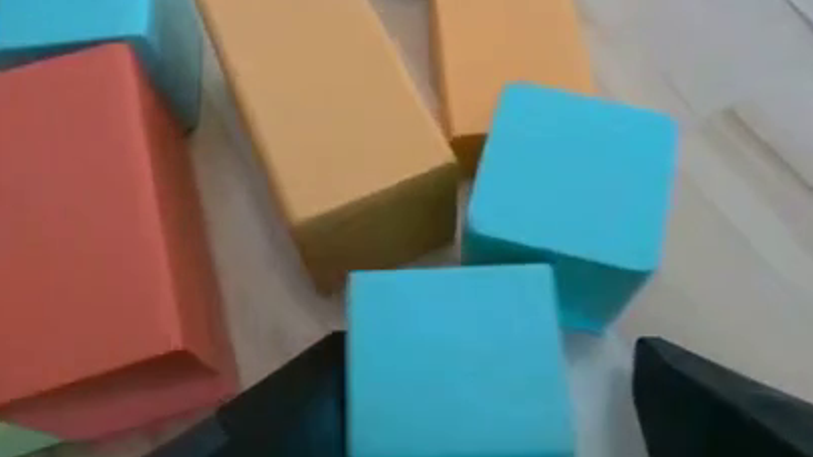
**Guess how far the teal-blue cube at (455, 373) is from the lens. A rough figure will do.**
It's roughly 9 centimetres from the lens.

